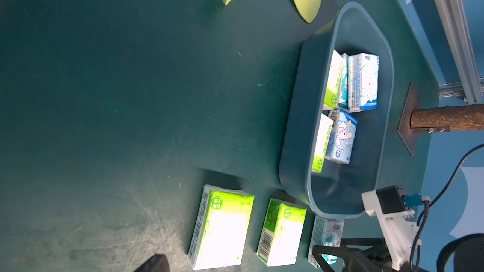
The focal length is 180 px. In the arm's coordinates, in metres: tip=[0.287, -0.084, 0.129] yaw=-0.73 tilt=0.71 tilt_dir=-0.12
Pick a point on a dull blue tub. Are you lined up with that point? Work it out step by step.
Dull blue tub: pixel (295, 133)
Going straight down, the gripper lands at: (195, 193)
Offset right in the image ≈ 0.109 m
Offset up in the image ≈ 0.056 m
Image right, in the arm's axes = (cos(yaw), sin(yaw)) = (cos(-0.73), sin(-0.73)) = (0.745, -0.667)
Image up, in the arm's axes = (-sin(yaw), cos(yaw)) = (0.667, 0.745)
Move = offset right * image right + offset up * image up = 0.109 * (0.745, -0.667) + 0.056 * (0.667, 0.745) = (0.119, -0.031) m
Target = tip + move = (0.287, -0.084) + (0.119, -0.031) = (0.406, -0.115) m
Distance to move = sqrt(0.119^2 + (-0.031)^2) = 0.123 m
Lined up (within 0.02 m)? 0.123 >= 0.02, so no
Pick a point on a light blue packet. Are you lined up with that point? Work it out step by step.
Light blue packet: pixel (326, 234)
Going straight down, the gripper lands at: (195, 193)
Offset right in the image ≈ 0.188 m
Offset up in the image ≈ -0.089 m
Image right, in the arm's axes = (cos(yaw), sin(yaw)) = (cos(-0.73), sin(-0.73)) = (0.745, -0.667)
Image up, in the arm's axes = (-sin(yaw), cos(yaw)) = (0.667, 0.745)
Move = offset right * image right + offset up * image up = 0.188 * (0.745, -0.667) + (-0.089) * (0.667, 0.745) = (0.081, -0.192) m
Target = tip + move = (0.287, -0.084) + (0.081, -0.192) = (0.368, -0.276) m
Distance to move = sqrt(0.081^2 + (-0.192)^2) = 0.208 m
Lined up (within 0.02 m)? 0.208 >= 0.02, so no
